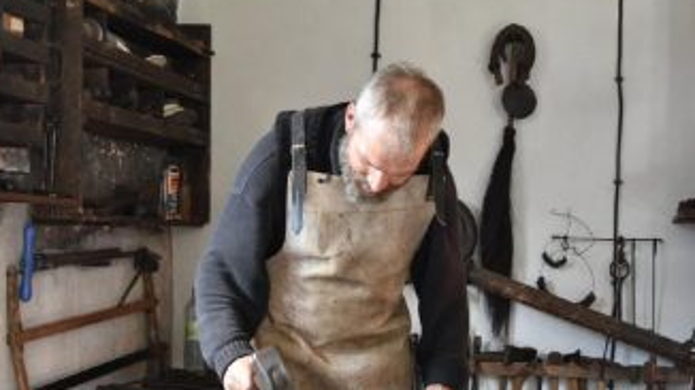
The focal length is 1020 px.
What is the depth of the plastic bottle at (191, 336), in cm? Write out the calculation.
Edges: (191, 290), (204, 369)
Real size ≈ 32.4 cm
Size in the image = √((204 - 191)² + (369 - 290)²) = 80 px
Distance = focal length × real size / size in the image = 1020 × 32.4 / 80 = 413.1 cm
